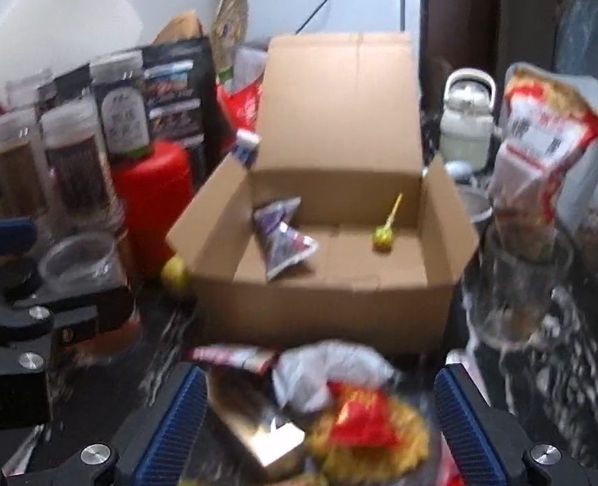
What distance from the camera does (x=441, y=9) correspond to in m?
3.317

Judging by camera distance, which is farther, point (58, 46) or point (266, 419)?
point (58, 46)

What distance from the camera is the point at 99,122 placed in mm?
375

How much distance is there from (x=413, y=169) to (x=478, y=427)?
0.483 meters

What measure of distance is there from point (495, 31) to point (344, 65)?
143.28 inches

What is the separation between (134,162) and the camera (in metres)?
0.427

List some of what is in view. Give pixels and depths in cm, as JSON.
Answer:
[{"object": "box", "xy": [330, 299], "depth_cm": 35.3}]

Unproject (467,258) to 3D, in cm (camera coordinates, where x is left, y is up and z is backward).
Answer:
(-14.1, -1.3, -33.4)

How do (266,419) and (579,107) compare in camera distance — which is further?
(579,107)

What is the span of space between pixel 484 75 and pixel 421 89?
1.961 feet

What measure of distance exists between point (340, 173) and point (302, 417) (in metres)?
0.326

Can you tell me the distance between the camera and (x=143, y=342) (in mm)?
415

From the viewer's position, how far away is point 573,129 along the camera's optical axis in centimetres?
41.3

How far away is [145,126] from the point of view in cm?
42.1

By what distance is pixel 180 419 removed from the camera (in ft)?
0.316

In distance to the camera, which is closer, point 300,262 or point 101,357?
point 101,357

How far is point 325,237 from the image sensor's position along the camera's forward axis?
56.4cm

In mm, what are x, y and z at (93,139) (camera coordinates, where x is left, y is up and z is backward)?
(199, 101, -364)
